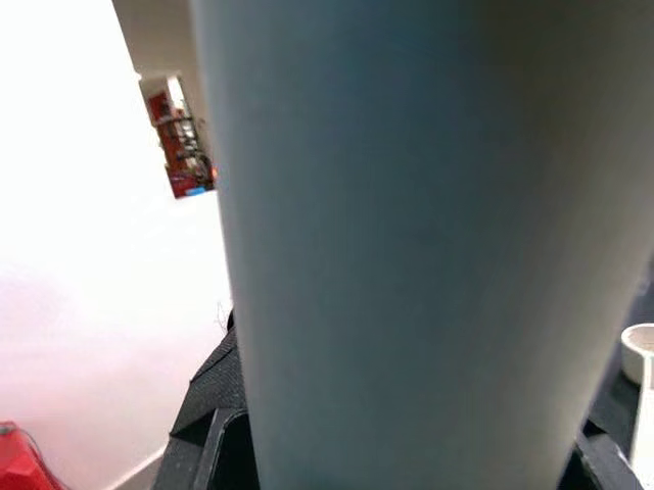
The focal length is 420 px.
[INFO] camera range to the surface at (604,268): 4 cm.
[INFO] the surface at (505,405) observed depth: 5 cm.
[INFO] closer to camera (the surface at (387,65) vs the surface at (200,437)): The surface at (387,65).
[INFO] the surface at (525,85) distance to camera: 3 cm.
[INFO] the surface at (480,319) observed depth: 4 cm.
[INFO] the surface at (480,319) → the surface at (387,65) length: 3 cm.
